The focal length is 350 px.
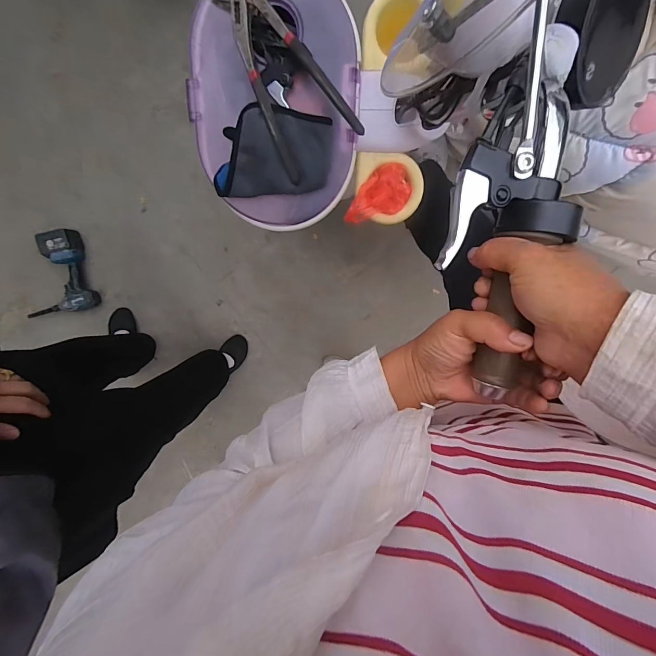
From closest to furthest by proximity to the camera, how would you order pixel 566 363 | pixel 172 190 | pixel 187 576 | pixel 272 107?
pixel 187 576, pixel 566 363, pixel 272 107, pixel 172 190

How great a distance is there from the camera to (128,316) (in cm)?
128.3

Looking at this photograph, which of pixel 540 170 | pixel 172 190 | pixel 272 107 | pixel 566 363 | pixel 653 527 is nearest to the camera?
pixel 653 527

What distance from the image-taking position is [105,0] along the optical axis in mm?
1219

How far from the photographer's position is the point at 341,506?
0.182 meters

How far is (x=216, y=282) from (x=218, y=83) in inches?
31.43

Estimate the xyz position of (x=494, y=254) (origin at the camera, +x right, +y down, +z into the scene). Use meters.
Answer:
(0.120, -0.053, 0.251)

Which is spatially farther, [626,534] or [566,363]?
[566,363]

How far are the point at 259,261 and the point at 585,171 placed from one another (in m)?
0.973

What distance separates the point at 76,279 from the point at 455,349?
1.411m

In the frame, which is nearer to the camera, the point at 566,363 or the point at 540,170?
the point at 566,363

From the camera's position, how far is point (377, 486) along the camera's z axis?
194 mm

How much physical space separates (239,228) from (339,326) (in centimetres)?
51.9

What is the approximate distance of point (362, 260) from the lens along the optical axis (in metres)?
1.309

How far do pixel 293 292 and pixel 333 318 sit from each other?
0.187 m

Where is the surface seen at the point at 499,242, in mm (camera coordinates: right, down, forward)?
(124, -62, 252)

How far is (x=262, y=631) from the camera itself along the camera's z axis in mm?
122

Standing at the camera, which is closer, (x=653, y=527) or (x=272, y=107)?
(x=653, y=527)

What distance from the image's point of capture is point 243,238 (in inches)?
49.43

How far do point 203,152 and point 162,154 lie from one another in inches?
29.47

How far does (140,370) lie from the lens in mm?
1259

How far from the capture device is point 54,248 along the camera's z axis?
119.3 centimetres

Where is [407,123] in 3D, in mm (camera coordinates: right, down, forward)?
(127, -329, 559)
